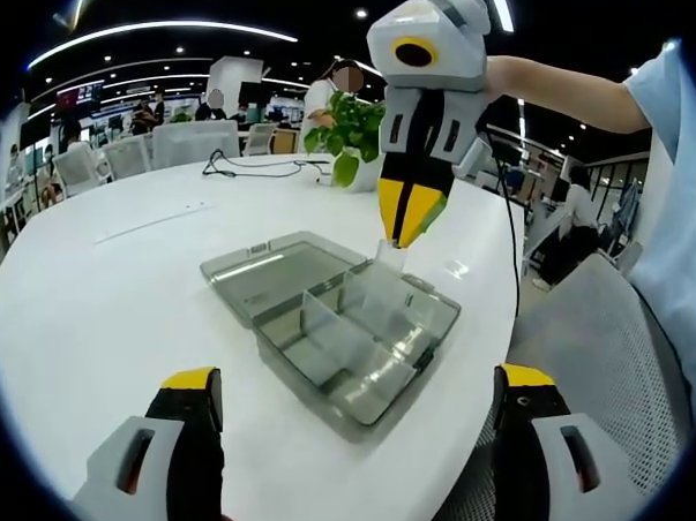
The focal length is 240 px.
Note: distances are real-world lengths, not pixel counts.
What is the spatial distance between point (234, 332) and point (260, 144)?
3.01 m

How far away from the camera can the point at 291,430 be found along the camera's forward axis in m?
0.14

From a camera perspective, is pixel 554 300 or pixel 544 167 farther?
pixel 544 167

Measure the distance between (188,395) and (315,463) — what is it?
109mm

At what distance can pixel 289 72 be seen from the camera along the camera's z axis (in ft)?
13.43

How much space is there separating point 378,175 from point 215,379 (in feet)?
2.38

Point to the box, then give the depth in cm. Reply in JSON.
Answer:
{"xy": [339, 323], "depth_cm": 18.2}

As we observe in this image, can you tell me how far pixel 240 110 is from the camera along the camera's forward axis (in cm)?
303.0

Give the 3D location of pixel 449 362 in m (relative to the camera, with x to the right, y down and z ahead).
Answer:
(0.103, 0.104, 0.218)

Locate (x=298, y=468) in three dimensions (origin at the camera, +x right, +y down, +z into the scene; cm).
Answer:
(-3.5, 13.9, 11.6)

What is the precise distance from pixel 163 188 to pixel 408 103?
0.70 meters

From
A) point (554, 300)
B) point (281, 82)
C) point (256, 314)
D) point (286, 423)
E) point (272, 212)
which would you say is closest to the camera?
point (286, 423)

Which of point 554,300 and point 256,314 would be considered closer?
point 256,314

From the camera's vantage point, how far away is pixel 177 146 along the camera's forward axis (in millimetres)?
793

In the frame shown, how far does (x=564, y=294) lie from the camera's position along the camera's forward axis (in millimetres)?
227

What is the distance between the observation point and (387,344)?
0.23 m

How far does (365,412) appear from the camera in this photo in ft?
0.54

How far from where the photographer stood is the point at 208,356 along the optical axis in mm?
177
